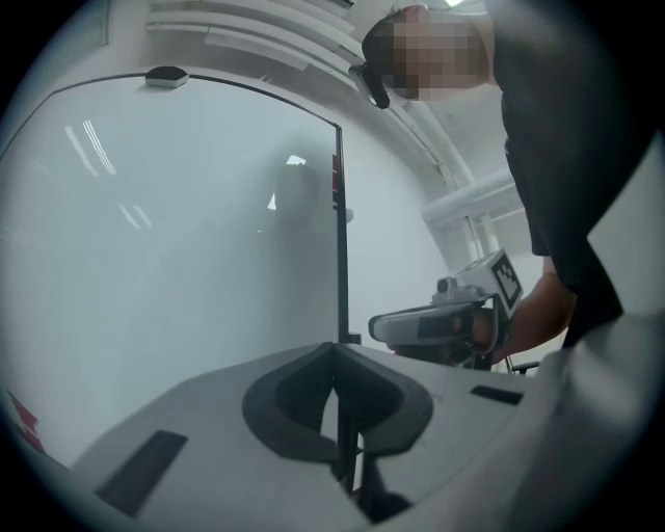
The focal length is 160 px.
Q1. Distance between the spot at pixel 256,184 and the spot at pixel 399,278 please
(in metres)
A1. 0.948 metres

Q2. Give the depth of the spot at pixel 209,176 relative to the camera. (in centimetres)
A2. 18.3 centimetres

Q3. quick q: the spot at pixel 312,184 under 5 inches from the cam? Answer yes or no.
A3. no

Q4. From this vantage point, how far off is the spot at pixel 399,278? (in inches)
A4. 37.8 inches

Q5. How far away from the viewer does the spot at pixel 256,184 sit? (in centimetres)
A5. 22.3 centimetres

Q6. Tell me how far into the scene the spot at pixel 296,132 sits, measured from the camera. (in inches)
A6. 11.6 inches

